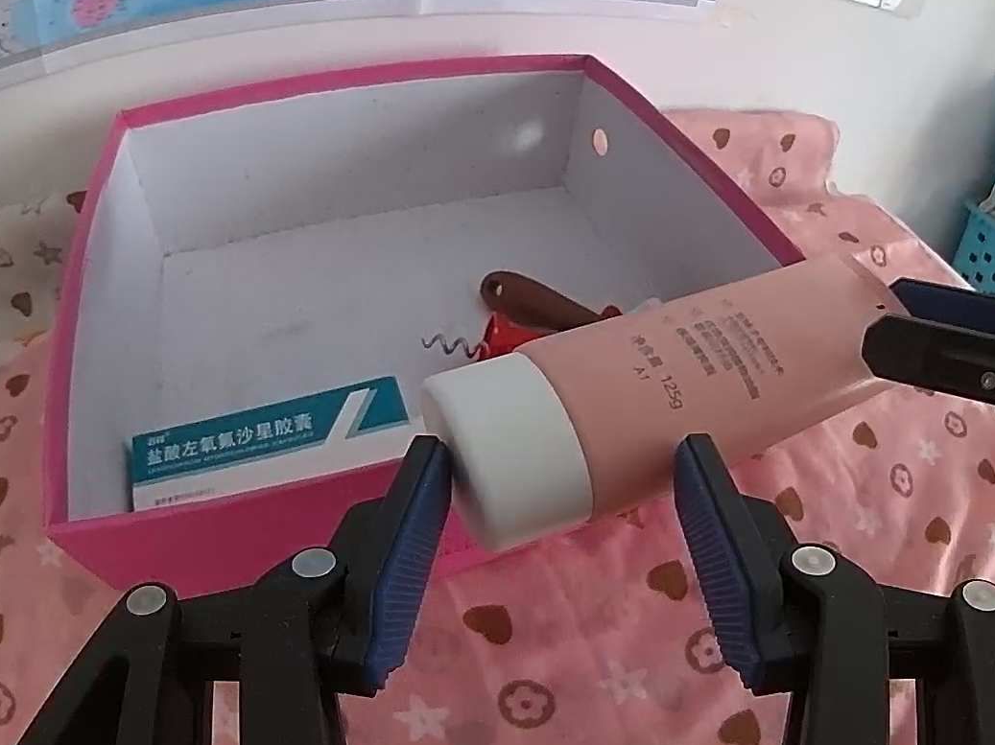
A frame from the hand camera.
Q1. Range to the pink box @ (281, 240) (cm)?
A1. 34.0 cm

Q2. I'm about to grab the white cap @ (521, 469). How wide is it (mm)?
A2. 24 mm

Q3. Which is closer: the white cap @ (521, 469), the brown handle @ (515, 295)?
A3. The white cap

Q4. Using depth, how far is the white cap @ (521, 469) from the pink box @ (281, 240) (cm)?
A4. 29.5 cm

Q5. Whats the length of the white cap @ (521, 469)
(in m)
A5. 0.039 m

